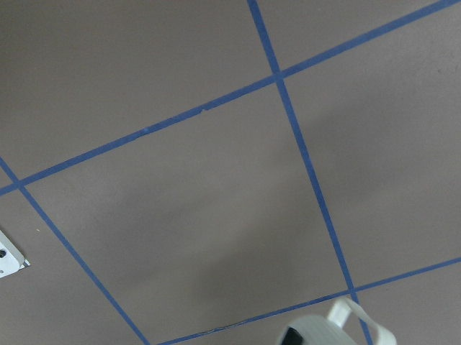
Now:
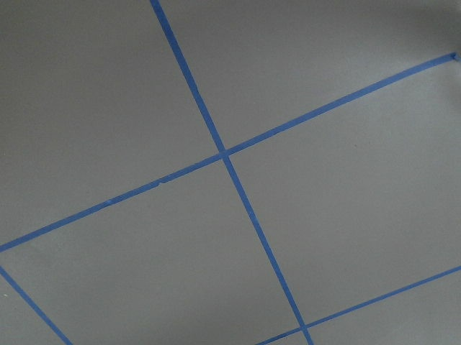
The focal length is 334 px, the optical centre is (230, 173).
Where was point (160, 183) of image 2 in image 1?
[203, 110]
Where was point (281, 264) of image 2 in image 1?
[334, 214]
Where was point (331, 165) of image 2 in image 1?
[406, 95]
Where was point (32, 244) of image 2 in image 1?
[64, 175]
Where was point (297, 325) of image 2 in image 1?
[345, 287]
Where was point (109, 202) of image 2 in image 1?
[146, 130]
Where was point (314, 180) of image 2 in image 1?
[383, 114]
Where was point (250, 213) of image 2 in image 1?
[303, 151]
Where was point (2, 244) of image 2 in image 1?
[34, 173]
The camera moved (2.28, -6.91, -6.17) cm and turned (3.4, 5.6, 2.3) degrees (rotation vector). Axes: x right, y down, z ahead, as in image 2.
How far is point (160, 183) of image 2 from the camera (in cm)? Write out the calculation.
Same point in image 1: (203, 110)
Lens distortion: small
With the camera's turn undone = (203, 110) rotated by (-3.4, -5.6, -2.3) degrees = (168, 131)
Parallax in y = 131 − 183 = -52 px
Pixels from centre = 131 − 173 = -42 px
Depth = (focal length × move down − pixels from centre × move ahead) / parallax = (334 × (-6.91) − (-42) × (-6.17)) / (-52) = (-2307.94 − 259.14) / (-52) = -2567.08 / (-52) = 49.4 cm
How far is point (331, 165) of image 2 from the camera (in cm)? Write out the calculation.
Same point in image 1: (406, 95)
Lens distortion: small
With the camera's turn undone = (406, 95) rotated by (-3.4, -5.6, -2.3) degrees = (362, 113)
Parallax in y = 113 − 165 = -52 px
Pixels from centre = 113 − 173 = -60 px
Depth = (focal length × move down − pixels from centre × move ahead) / parallax = (334 × (-6.91) − (-60) × (-6.17)) / (-52) = (-2307.94 − 370.2) / (-52) = -2678.14 / (-52) = 51.5 cm
